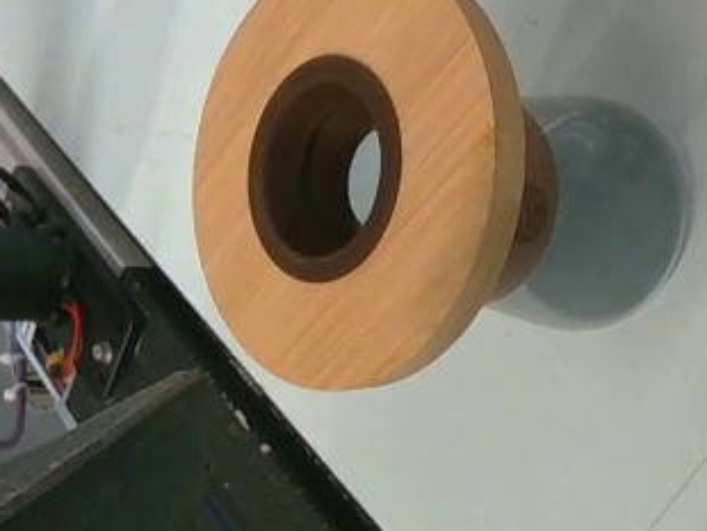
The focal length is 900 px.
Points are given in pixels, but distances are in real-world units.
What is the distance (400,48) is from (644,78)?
14.4cm

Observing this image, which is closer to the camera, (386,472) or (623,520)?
(623,520)

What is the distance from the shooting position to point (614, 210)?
338mm

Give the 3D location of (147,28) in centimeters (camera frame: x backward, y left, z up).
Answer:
(-58.6, 12.8, 14.9)

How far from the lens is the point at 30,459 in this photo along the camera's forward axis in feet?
0.358

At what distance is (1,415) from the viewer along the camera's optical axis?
716mm

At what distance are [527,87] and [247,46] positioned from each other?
0.143 m

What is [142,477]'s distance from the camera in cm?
12.2

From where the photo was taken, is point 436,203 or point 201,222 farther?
point 201,222

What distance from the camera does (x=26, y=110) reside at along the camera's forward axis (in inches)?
28.78

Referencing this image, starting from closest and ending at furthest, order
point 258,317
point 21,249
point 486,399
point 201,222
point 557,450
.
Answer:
point 258,317, point 201,222, point 557,450, point 486,399, point 21,249

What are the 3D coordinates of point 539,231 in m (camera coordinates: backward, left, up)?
(-0.267, -0.057, 0.010)

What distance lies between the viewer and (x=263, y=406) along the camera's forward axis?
495mm

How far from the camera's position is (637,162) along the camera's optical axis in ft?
1.085

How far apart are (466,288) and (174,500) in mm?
96

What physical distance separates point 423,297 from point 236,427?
1.010 ft

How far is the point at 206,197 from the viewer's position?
11.14 inches

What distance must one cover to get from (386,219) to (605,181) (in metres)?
0.147

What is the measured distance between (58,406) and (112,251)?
13.4 centimetres

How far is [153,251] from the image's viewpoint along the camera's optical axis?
0.572m

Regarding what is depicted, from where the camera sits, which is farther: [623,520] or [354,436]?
[354,436]

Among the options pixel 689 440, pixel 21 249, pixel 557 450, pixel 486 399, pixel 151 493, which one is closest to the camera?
pixel 151 493

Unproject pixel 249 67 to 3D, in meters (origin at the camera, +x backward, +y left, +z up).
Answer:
(-0.270, 0.030, 0.058)
